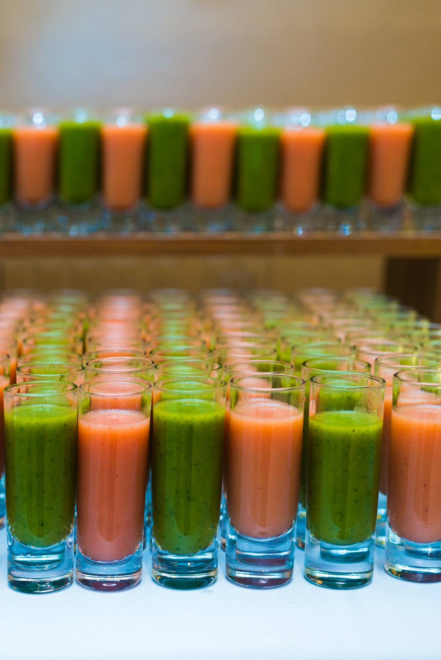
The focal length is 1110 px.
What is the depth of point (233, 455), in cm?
54.3
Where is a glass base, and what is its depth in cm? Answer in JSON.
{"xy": [339, 563], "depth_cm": 54.4}
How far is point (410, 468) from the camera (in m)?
0.545
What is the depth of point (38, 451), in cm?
52.6
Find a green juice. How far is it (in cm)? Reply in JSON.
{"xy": [186, 472], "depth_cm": 53.2}
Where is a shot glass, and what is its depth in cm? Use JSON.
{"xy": [342, 478], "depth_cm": 53.5}
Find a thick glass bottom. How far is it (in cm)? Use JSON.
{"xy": [40, 565], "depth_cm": 53.3}
